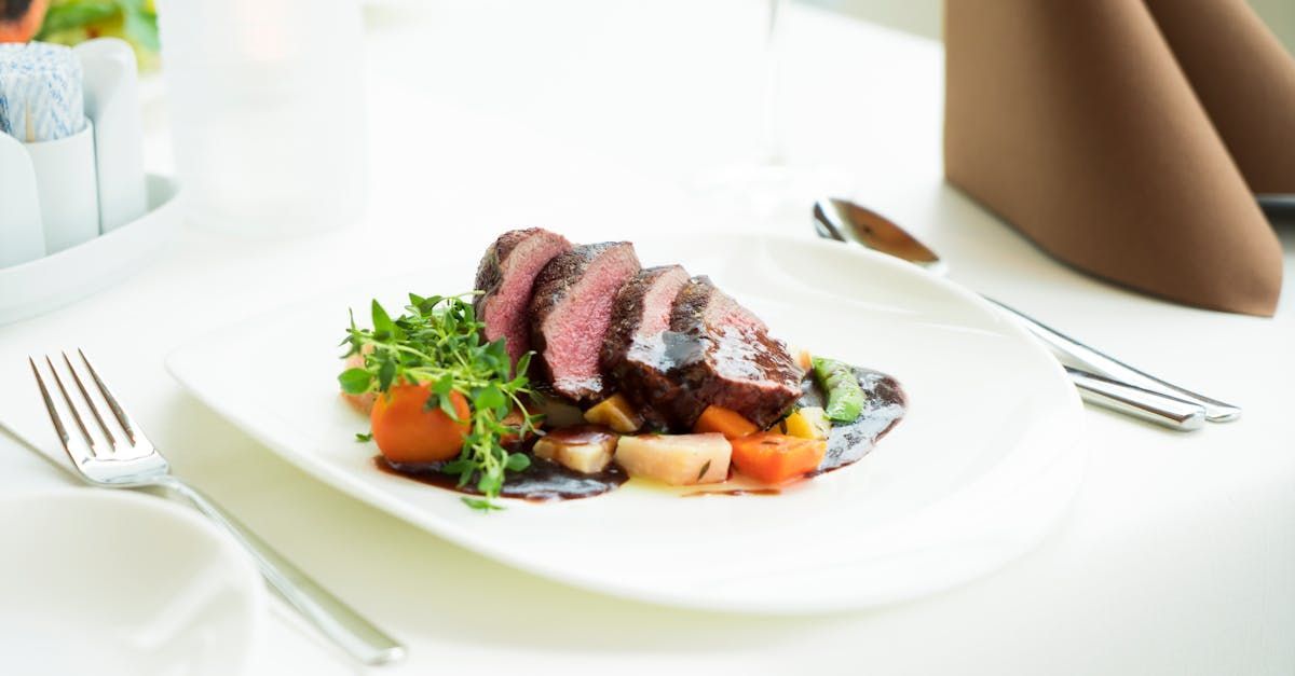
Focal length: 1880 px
What's the depth to the sliced steak at (646, 345)?
Options: 591 mm | 272 mm
591 mm
longest dimension the white root vegetable piece at (676, 457)
Options: 33 mm | 17 mm
33 mm
